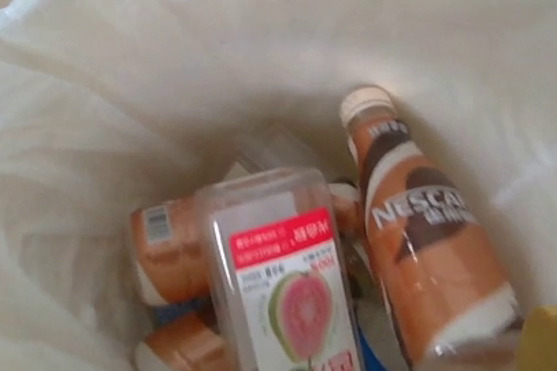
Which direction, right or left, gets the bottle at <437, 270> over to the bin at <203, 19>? Left.
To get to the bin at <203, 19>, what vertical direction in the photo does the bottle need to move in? Up.
